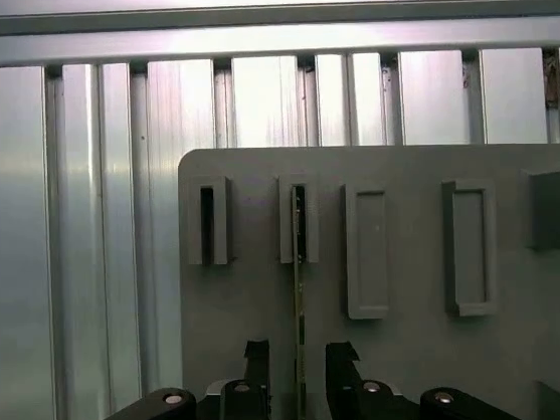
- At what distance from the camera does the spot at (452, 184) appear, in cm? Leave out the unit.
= 17.2
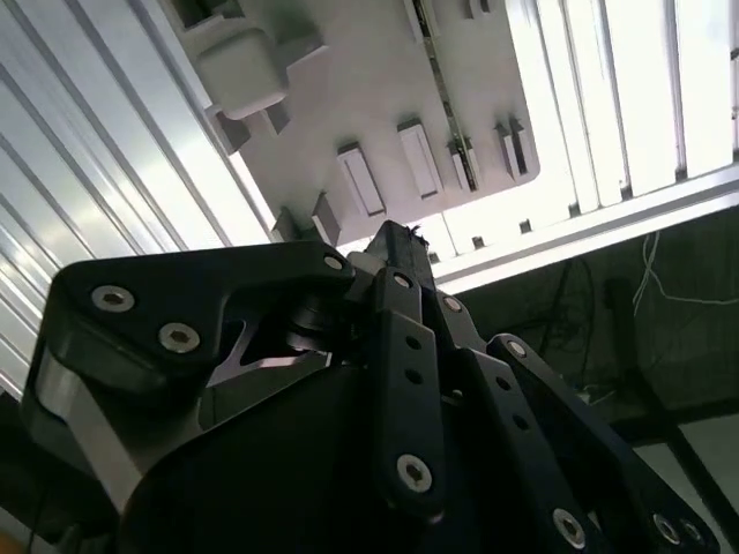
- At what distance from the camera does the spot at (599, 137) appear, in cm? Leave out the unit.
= 33.6
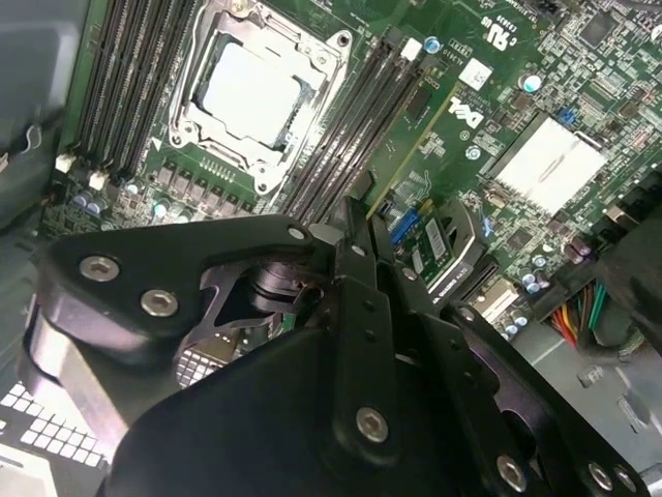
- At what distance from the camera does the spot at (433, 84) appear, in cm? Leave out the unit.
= 21.3
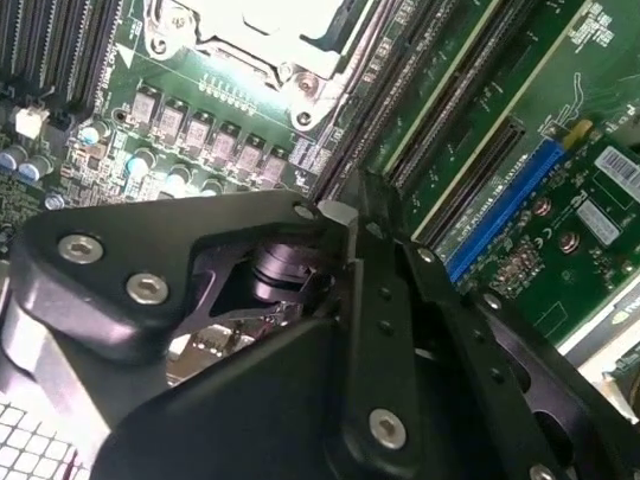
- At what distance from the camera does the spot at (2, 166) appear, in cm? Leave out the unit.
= 19.2
